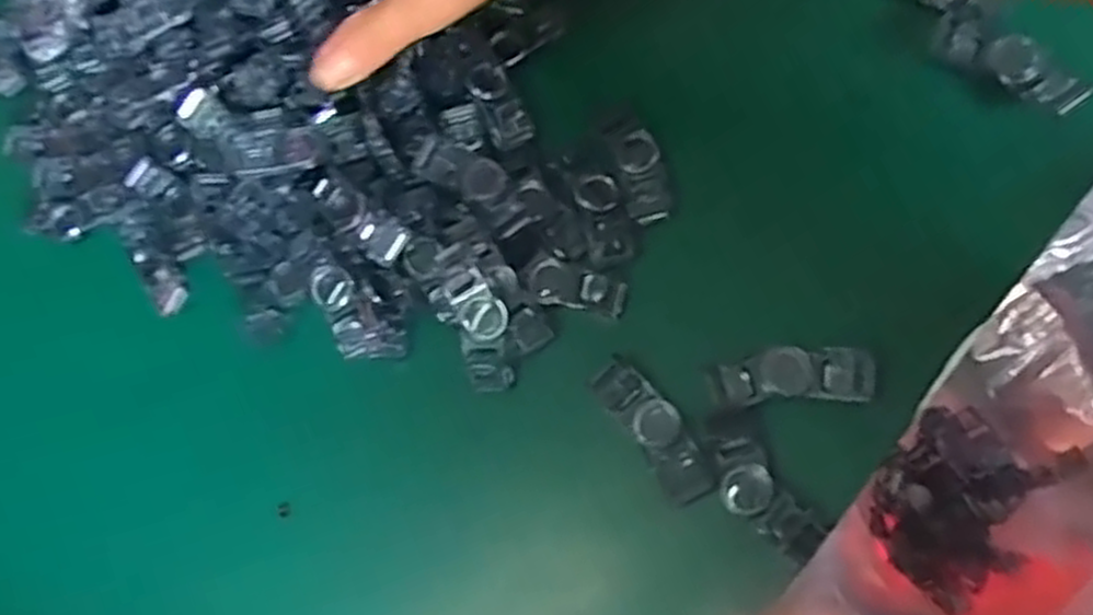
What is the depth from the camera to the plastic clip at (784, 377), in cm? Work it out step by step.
Opposite edges: (714, 379), (876, 371)
Physical size across the line of sight: about 6.0 cm
Apparent size = sqrt((876 - 714)^2 + (379 - 371)^2) = 162 px
Focal length: about 850 px
Depth = focal length * physical size / apparent size = 850 * 6.0 / 162 = 31.5 cm
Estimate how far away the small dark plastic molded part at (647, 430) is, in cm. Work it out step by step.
Opposite edges: (610, 364), (703, 496)
Physical size across the line of sight: about 6.1 cm
Apparent size = sqrt((703 - 610)^2 + (496 - 364)^2) = 161 px
Depth = focal length * physical size / apparent size = 850 * 6.1 / 161 = 32.2 cm
